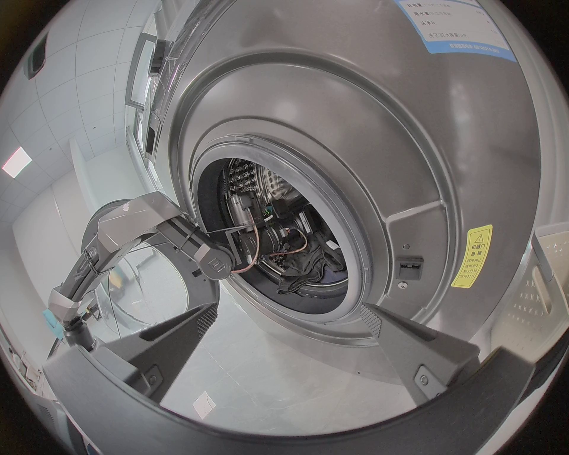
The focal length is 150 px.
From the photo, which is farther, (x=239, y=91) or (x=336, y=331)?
(x=336, y=331)

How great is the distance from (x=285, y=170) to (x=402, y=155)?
82 millimetres

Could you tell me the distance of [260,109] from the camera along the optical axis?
0.339 feet

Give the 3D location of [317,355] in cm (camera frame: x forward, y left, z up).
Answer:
(36.1, -9.6, -37.6)

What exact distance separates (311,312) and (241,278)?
178 millimetres

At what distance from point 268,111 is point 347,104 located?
0.197 feet

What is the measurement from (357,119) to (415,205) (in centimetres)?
6.3

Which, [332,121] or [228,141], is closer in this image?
[332,121]

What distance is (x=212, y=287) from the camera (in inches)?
14.20

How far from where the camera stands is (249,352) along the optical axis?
1.652 ft

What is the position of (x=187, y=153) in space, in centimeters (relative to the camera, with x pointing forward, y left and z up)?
(19.9, 15.0, 11.3)

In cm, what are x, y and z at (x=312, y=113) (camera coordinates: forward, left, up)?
(8.6, -1.8, 7.4)

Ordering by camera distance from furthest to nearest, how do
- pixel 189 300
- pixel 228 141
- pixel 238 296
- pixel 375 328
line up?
pixel 238 296 → pixel 189 300 → pixel 228 141 → pixel 375 328

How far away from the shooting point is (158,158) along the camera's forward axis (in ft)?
0.855

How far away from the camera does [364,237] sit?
11.2 cm

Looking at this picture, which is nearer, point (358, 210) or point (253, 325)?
point (358, 210)

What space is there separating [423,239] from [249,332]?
0.743 meters

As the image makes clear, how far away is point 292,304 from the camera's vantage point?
290 millimetres

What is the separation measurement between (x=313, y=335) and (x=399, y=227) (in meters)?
0.293

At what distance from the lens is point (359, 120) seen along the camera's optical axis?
0.236 ft

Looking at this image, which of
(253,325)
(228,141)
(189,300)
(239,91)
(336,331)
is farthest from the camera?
(253,325)

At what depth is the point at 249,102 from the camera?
4.06 inches

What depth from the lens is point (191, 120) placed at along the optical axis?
0.150 m
